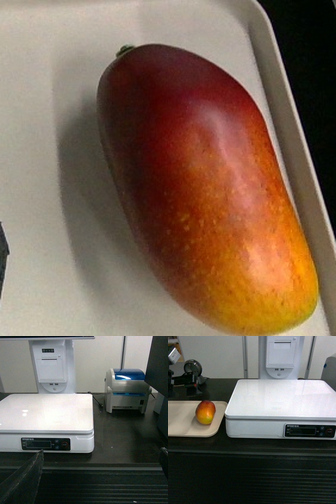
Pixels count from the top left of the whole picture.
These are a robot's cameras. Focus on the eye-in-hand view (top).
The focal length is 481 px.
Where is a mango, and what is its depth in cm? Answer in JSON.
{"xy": [204, 186], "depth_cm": 15.1}
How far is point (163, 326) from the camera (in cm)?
19.0
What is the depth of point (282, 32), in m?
0.252
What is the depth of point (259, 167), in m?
0.157
